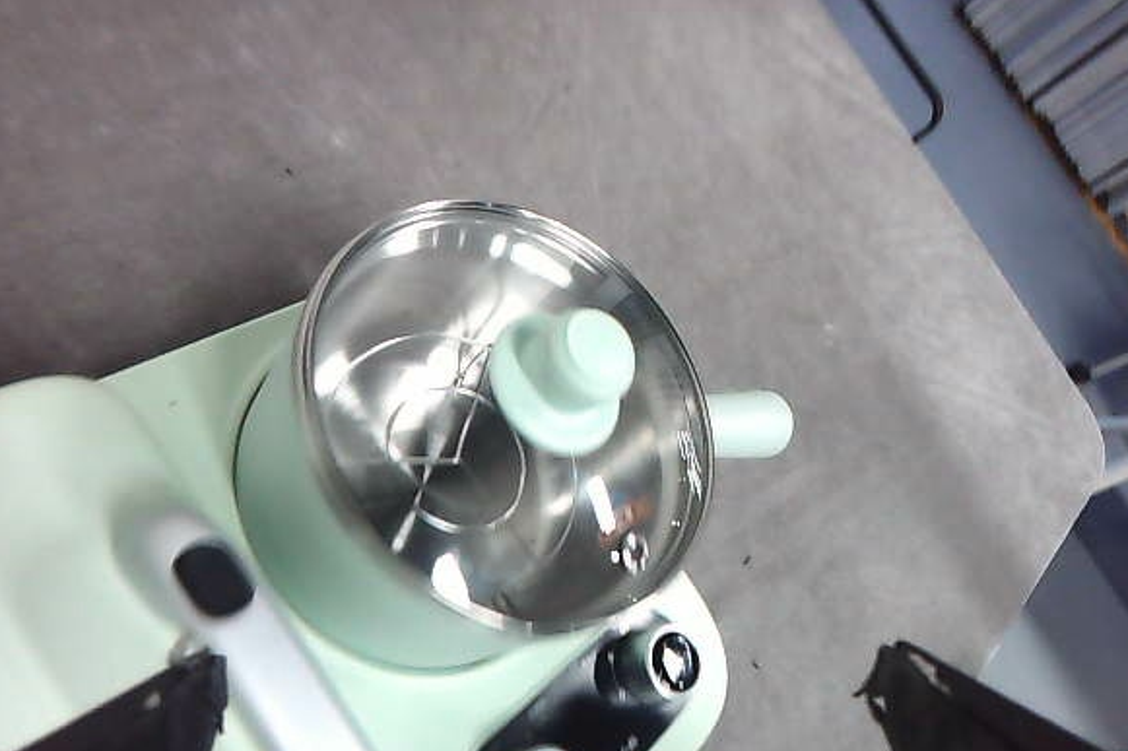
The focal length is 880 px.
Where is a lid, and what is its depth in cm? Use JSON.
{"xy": [410, 424], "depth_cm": 32.3}
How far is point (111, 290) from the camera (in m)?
0.391
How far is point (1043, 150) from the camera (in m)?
3.133
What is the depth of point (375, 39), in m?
0.526
